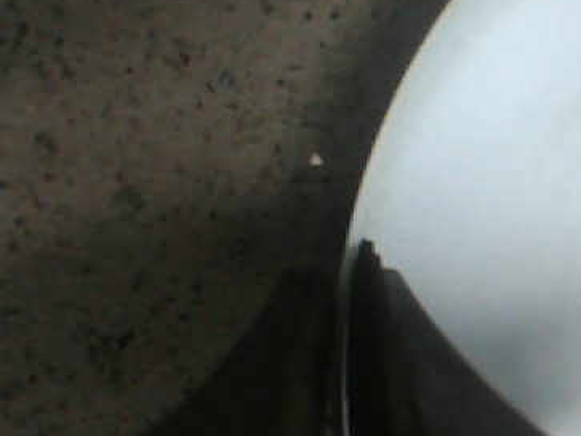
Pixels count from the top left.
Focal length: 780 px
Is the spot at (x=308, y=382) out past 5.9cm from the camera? yes
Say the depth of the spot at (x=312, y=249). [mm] approximately 143mm
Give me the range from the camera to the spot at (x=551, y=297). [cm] approximately 15.2cm
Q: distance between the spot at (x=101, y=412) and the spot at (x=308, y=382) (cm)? approximately 5.6cm
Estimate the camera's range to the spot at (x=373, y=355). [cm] approximately 10.5cm
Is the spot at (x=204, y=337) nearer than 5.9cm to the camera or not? no
